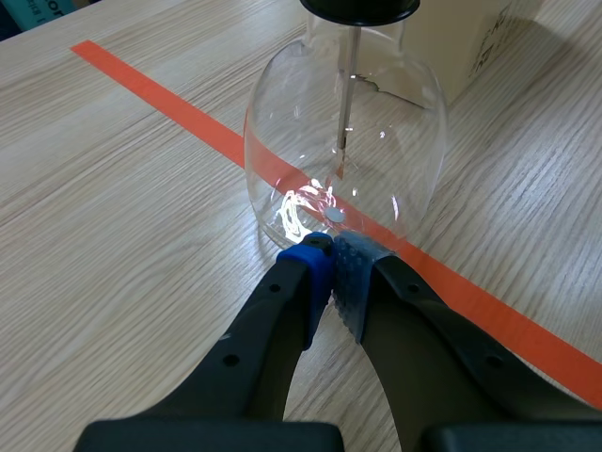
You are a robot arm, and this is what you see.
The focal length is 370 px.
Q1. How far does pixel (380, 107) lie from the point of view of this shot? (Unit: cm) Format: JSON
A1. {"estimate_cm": 13.8}

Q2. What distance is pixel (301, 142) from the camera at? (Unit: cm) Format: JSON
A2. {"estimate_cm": 14.7}

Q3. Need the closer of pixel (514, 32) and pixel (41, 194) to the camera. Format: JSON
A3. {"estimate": "pixel (41, 194)"}

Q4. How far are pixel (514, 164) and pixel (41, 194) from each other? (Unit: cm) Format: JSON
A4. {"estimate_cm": 30.0}

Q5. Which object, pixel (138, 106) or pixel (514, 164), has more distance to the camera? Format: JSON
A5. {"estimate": "pixel (138, 106)"}

